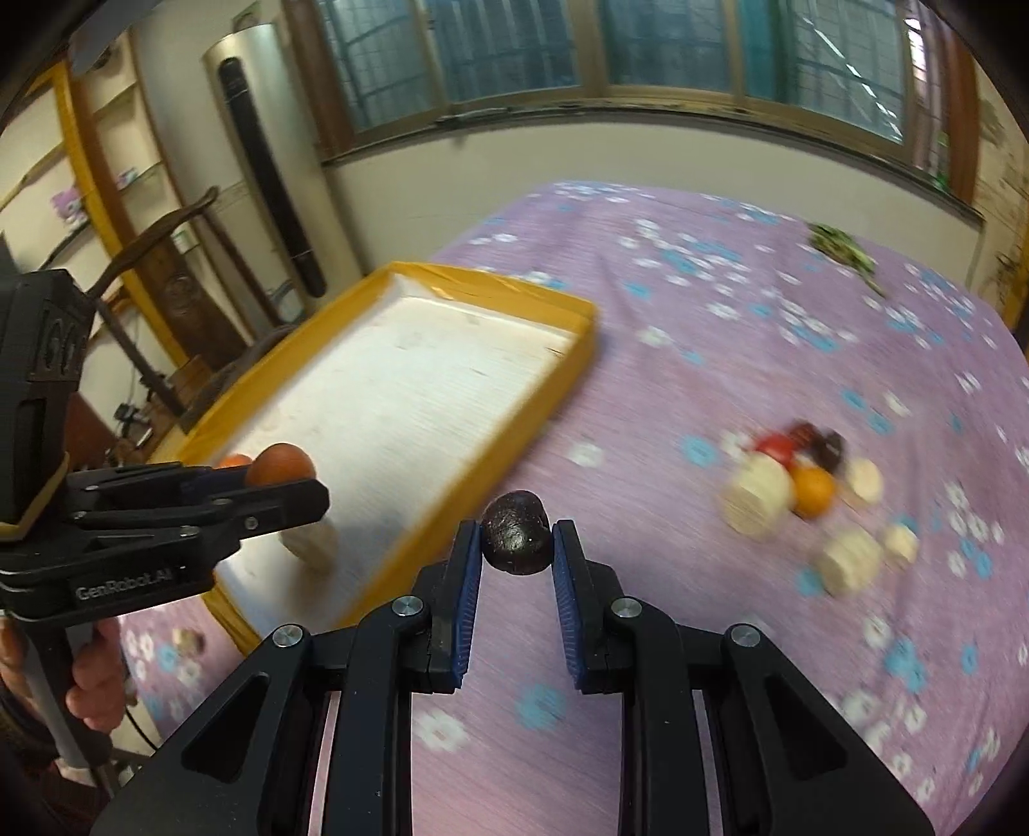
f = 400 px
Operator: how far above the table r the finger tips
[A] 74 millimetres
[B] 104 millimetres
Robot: A
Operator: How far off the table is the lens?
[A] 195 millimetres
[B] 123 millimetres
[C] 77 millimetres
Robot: A
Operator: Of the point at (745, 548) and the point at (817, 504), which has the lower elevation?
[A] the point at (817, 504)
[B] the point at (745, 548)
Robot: B
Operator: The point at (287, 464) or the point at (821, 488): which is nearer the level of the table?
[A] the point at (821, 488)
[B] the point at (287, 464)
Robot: A
